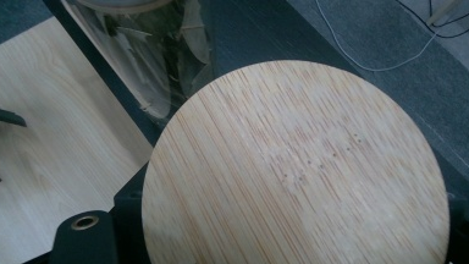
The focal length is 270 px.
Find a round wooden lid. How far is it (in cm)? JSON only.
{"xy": [294, 197], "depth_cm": 6.8}
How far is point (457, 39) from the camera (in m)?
1.36
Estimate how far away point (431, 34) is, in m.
1.36
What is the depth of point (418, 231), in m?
0.07
